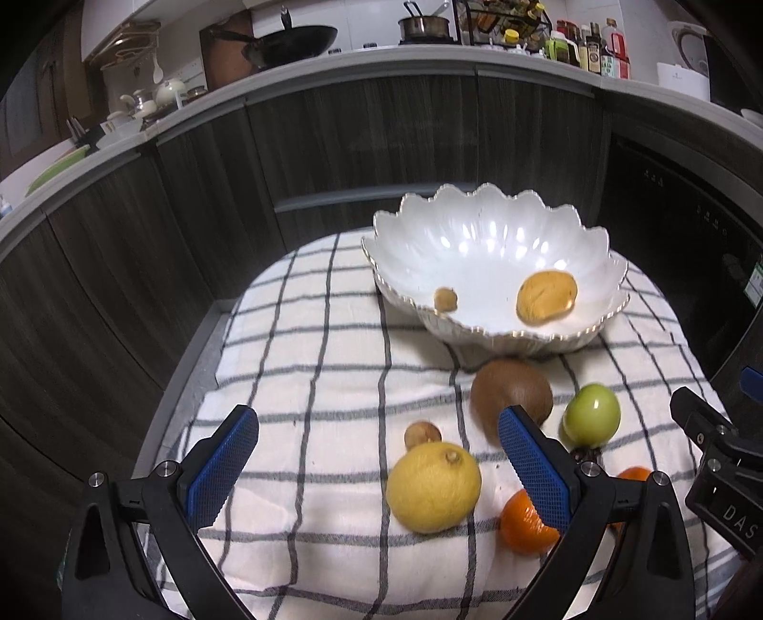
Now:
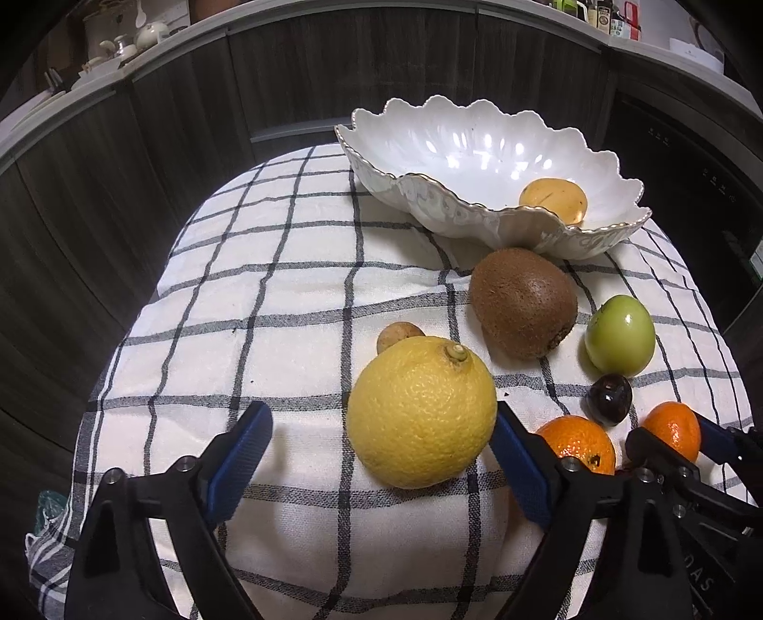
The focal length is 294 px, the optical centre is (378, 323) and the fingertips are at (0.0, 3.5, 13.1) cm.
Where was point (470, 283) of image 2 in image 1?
[472, 388]
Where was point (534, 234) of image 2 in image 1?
[521, 347]
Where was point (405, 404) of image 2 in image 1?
[422, 487]
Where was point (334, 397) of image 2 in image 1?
[375, 473]
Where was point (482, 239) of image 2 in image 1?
[483, 346]
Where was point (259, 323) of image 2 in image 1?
[313, 417]
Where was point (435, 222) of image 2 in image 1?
[445, 336]
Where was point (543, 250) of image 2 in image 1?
[531, 353]
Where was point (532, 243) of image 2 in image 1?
[521, 352]
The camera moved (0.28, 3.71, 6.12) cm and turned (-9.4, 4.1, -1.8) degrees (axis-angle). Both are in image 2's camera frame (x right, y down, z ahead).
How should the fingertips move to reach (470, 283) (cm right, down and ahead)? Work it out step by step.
Same point in image 1: (472, 388)
Lens distortion: too large to triangulate
Depth by eye ≈ 15.1 cm
Right of the camera ≈ 5.0 cm
Down from the camera ≈ -2.2 cm
Offset = (right, down, depth) − fingertips = (5.0, -2.2, 15.1) − (0.0, 3.5, 13.1) = (5.0, -5.7, 2.0) cm
If I closed now, would that point be between the fingertips? no
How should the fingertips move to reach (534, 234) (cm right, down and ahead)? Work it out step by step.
Same point in image 1: (521, 347)
Lens distortion: too large to triangulate
Depth by eye ≈ 14.0 cm
Right of the camera ≈ 8.6 cm
Down from the camera ≈ -4.9 cm
Offset = (right, down, depth) − fingertips = (8.6, -4.9, 14.0) − (0.0, 3.5, 13.1) = (8.6, -8.4, 0.9) cm
If I closed now, would that point be between the fingertips? no
